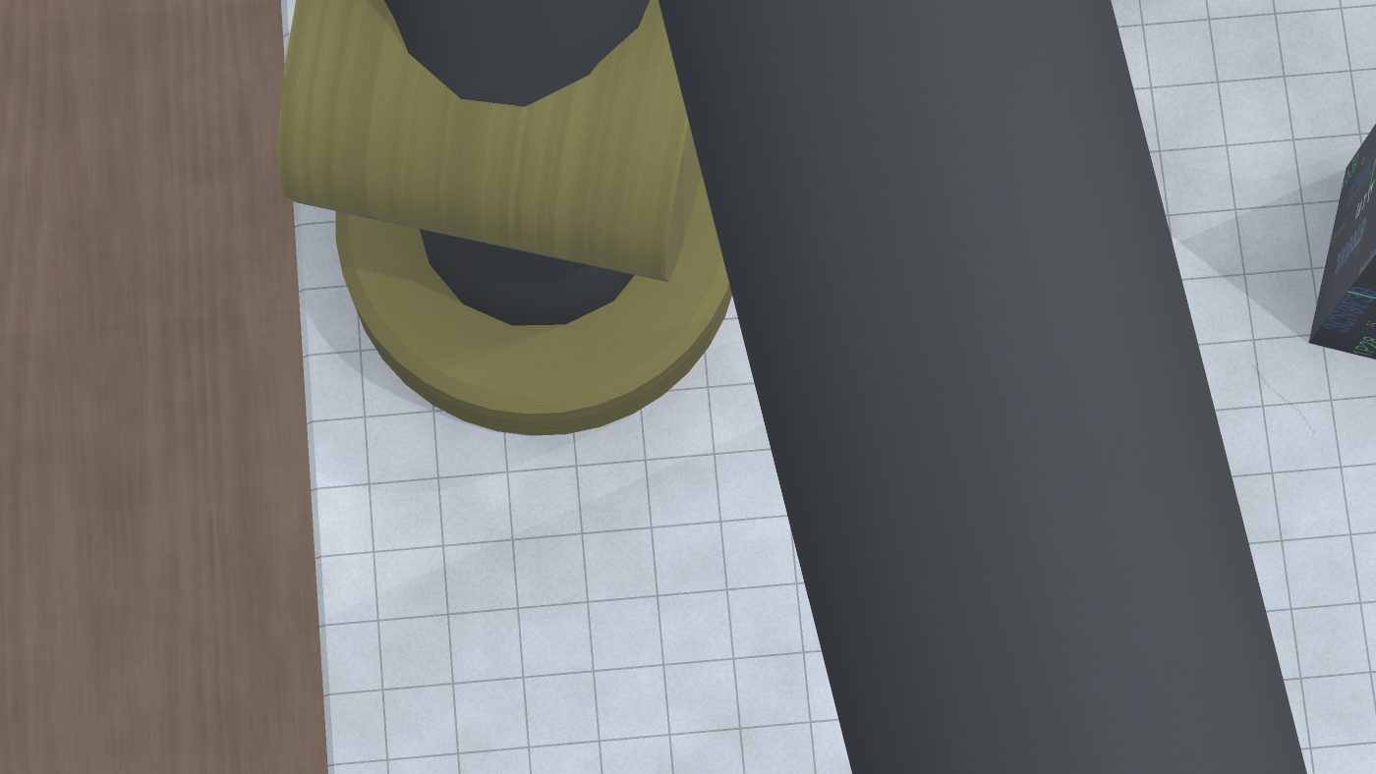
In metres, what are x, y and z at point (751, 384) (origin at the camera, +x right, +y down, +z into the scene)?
(0.018, -0.001, 0.896)

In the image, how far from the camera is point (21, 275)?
182.9cm

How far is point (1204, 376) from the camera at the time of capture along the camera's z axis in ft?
1.510

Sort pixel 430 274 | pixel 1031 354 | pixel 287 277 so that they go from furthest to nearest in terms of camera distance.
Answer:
pixel 287 277, pixel 430 274, pixel 1031 354

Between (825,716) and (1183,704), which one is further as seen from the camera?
(825,716)

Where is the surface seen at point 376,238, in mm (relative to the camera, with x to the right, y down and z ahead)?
(-88, -42, 870)

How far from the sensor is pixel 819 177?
44.5 centimetres

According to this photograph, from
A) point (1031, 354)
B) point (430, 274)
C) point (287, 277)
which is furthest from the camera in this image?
point (287, 277)

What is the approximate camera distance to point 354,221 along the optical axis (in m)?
0.871

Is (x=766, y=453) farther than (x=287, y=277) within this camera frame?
No

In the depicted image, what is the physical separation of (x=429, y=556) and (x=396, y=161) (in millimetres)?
187

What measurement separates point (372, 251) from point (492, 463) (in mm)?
71

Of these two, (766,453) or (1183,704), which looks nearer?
(1183,704)

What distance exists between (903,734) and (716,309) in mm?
425

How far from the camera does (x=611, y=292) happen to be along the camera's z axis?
85.6 cm

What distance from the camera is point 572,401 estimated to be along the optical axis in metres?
0.860

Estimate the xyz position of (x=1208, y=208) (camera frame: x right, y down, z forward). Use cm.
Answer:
(15.3, -5.3, 90.9)

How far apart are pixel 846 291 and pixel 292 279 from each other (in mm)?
1408

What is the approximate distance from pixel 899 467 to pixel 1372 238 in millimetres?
412

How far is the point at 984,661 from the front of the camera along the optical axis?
0.442 meters

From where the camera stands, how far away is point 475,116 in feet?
2.350

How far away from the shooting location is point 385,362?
2.929ft

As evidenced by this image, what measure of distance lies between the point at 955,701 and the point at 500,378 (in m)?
0.429
